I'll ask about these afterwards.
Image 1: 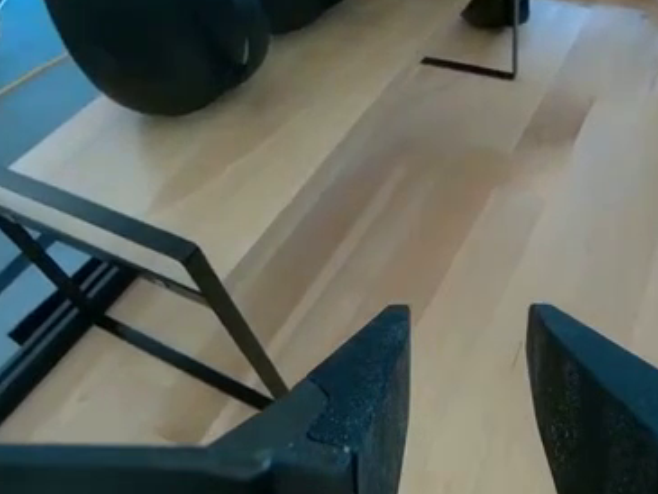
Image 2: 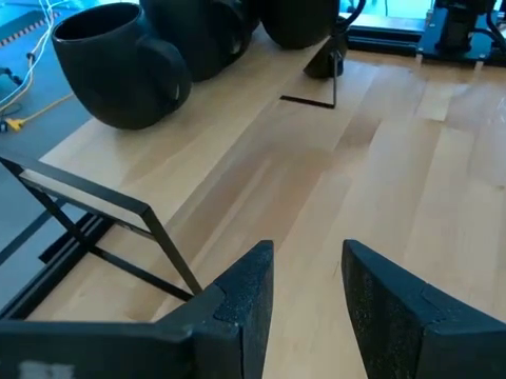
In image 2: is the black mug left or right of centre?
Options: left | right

left

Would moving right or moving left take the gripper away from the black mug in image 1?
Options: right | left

right

